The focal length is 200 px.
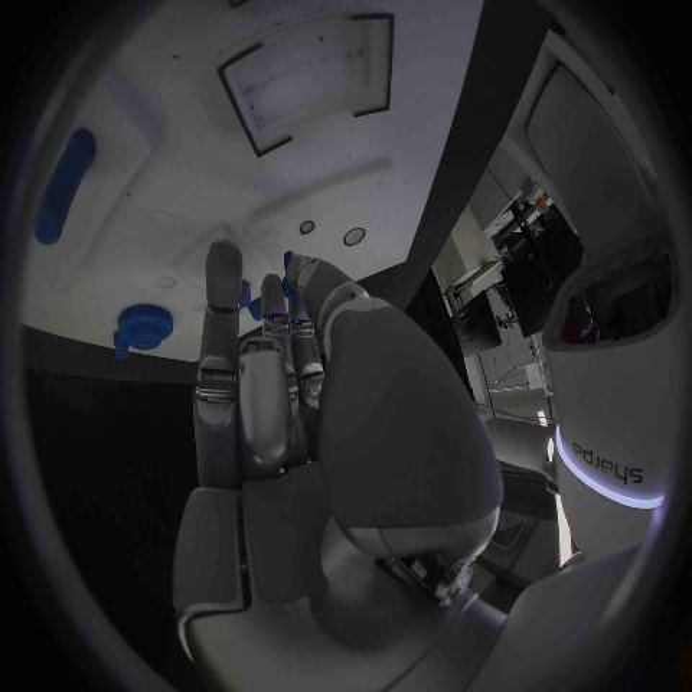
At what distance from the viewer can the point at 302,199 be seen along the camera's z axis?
11.6cm

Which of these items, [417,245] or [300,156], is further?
[417,245]

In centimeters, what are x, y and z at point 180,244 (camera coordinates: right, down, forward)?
(-11.1, -5.5, 10.0)

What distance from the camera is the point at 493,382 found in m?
3.450

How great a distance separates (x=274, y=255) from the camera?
15.5cm

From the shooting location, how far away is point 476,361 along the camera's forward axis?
151.33 inches

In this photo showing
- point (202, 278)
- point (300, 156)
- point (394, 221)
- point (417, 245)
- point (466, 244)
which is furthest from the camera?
point (466, 244)

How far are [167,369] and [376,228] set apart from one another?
386 millimetres

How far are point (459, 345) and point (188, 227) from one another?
1589 millimetres

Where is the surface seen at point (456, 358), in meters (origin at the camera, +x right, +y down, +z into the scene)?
(0.878, 0.082, 1.333)

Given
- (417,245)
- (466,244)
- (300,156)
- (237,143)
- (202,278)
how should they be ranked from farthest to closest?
(466,244)
(417,245)
(202,278)
(300,156)
(237,143)

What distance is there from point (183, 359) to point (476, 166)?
1.476ft

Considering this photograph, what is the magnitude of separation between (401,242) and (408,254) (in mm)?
48

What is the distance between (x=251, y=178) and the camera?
0.091m

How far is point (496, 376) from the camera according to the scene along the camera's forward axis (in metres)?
3.360

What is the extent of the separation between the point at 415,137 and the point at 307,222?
0.095 metres

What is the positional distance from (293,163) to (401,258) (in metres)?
0.204

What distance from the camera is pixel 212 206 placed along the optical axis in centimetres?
9.2

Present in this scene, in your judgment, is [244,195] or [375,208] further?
[375,208]

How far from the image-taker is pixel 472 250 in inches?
47.46

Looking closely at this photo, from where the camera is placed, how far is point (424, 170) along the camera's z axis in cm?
13.1

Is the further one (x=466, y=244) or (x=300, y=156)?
(x=466, y=244)

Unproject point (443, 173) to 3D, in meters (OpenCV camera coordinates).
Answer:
(0.095, -0.128, 0.140)
